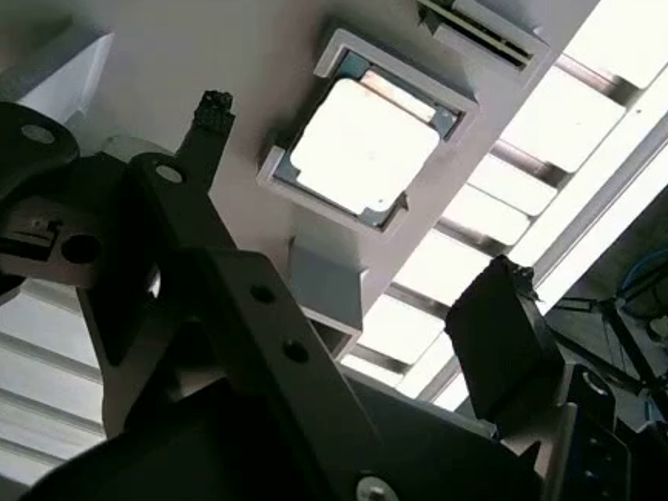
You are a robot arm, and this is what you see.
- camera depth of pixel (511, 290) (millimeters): 142
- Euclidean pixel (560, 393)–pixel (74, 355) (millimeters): 258
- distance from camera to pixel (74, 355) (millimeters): 303
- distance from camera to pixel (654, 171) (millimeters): 248
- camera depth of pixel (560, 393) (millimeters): 113
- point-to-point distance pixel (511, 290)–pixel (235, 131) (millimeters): 131
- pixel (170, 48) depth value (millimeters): 214
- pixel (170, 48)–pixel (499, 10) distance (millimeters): 114
